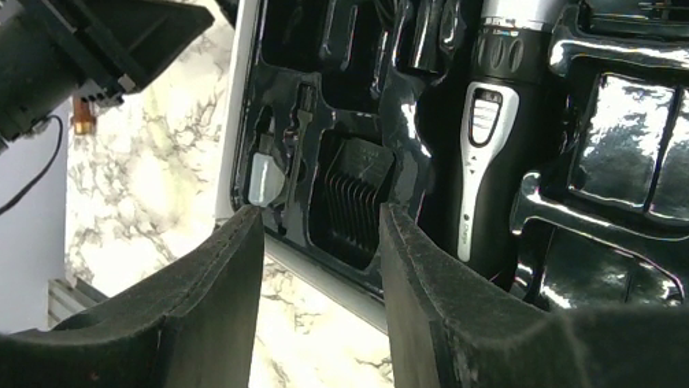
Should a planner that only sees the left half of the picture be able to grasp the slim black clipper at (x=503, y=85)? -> No
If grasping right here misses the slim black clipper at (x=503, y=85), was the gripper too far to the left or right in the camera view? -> Left
